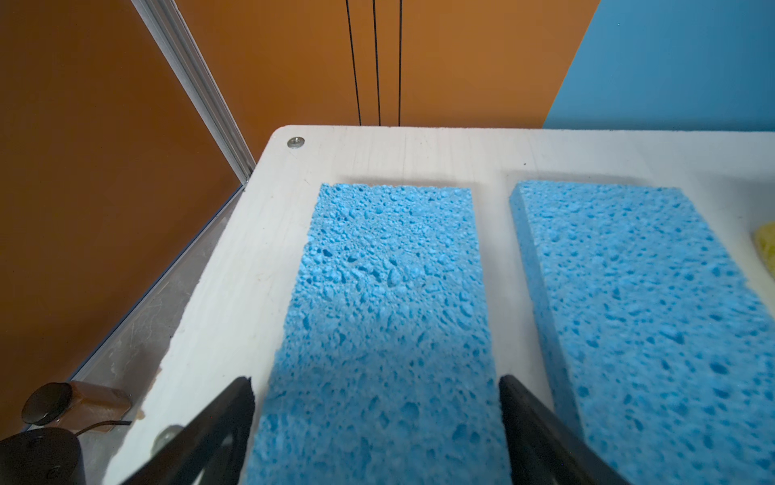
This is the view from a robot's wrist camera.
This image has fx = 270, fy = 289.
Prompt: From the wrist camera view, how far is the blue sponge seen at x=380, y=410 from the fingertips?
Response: About 1.1 centimeters

